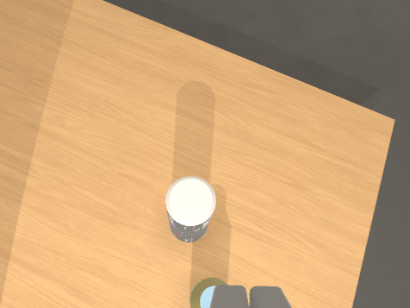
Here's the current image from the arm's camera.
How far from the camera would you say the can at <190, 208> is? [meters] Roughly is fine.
0.34 m

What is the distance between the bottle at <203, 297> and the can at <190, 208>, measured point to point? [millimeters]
91 mm

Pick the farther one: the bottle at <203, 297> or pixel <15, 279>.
Pixel <15, 279>

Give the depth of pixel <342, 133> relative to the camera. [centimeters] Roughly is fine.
54 cm

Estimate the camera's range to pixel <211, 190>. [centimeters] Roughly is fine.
35 cm

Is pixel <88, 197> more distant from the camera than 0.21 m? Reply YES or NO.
YES

